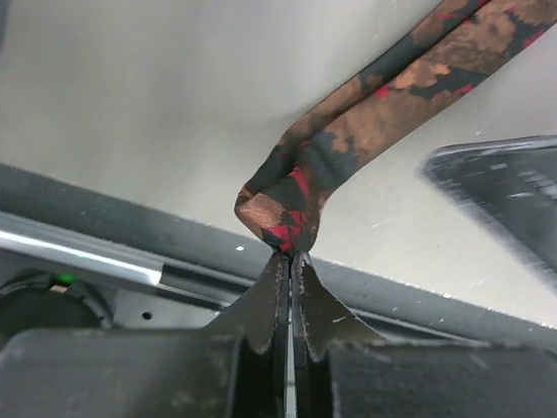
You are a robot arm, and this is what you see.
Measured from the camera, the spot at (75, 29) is 18.8 cm away.
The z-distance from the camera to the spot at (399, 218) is 24.9 cm.
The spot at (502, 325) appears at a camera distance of 29.9 cm.
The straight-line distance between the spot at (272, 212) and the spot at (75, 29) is 13.6 cm.
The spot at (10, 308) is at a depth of 19.6 cm.
